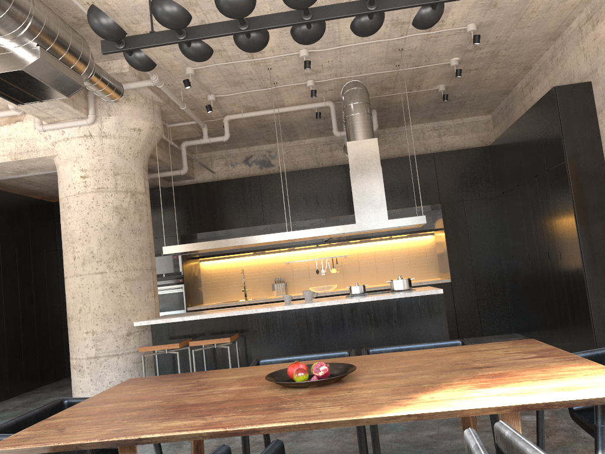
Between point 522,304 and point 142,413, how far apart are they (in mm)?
6805

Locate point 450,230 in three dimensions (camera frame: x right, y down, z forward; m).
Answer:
(2.39, 0.05, 8.45)

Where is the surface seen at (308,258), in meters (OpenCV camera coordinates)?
(0.11, 0.57, 9.65)

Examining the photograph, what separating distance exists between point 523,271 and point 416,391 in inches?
241

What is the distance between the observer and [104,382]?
594 cm

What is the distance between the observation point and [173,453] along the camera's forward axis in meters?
4.10

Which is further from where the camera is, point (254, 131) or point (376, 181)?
point (254, 131)

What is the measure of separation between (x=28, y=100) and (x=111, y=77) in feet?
3.13

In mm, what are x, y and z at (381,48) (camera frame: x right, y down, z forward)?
(923, -2091, 6131)

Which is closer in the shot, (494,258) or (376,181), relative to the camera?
(376,181)

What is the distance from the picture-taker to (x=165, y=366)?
6.26 metres

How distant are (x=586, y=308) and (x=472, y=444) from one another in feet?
15.8

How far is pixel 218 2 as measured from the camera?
2.39m

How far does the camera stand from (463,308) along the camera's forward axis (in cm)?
833

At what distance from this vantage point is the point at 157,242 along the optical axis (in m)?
8.90

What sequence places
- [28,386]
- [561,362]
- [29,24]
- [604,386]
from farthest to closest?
[28,386]
[29,24]
[561,362]
[604,386]

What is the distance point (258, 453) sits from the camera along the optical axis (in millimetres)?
3861

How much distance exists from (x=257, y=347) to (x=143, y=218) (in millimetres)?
2155

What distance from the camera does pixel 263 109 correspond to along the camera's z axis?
783 cm

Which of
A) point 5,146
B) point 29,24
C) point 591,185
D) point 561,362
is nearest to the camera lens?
point 561,362

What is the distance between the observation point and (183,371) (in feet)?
20.5

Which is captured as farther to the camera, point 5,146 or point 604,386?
point 5,146

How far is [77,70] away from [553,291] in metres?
5.83
